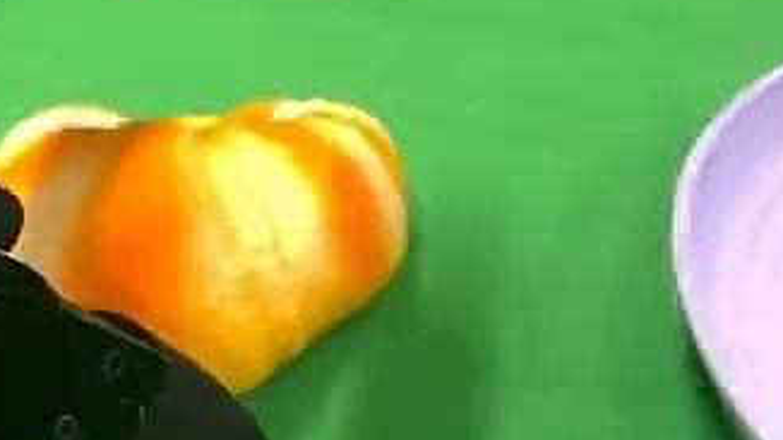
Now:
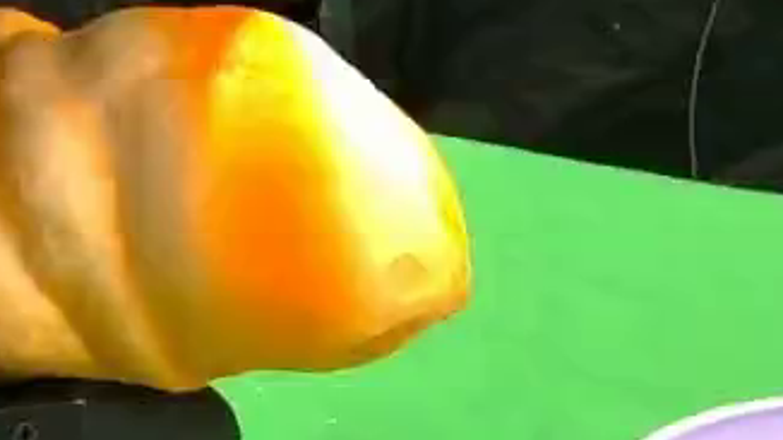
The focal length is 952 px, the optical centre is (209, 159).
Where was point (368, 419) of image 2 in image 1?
[500, 109]
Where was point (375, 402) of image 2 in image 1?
[506, 94]
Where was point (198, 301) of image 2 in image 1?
moved
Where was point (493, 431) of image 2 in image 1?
[616, 101]
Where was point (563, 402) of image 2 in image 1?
[681, 66]
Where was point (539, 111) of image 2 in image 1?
out of view
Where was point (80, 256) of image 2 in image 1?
moved
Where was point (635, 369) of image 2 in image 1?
[753, 25]
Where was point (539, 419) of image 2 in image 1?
[658, 84]
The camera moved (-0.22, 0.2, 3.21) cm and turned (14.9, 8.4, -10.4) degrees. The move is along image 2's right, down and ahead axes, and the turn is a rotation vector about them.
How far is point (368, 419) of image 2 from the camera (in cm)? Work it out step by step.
In image 1: (500, 109)
Lens distortion: small
Without the rotation = (500, 109) rotated by (-14.9, -8.4, 10.4) degrees = (340, 397)
Disparity in x = 340 - 368 = -28 px
Pixels from centre = 340 - 209 = 131 px
Depth = (focal length * move right - pixels from centre * move ahead) / disparity = (952 * (-0.22) - 131 * 3.21) / (-28) = (-209.44 - 420.51) / (-28) = -629.95 / (-28) = 22.5 cm
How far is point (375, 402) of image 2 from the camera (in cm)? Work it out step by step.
In image 1: (506, 94)
Lens distortion: small
Without the rotation = (506, 94) rotated by (-14.9, -8.4, 10.4) degrees = (348, 383)
Disparity in x = 348 - 375 = -27 px
Pixels from centre = 348 - 209 = 139 px
Depth = (focal length * move right - pixels from centre * move ahead) / disparity = (952 * (-0.22) - 139 * 3.21) / (-27) = (-209.44 - 446.19) / (-27) = -655.63 / (-27) = 24.3 cm
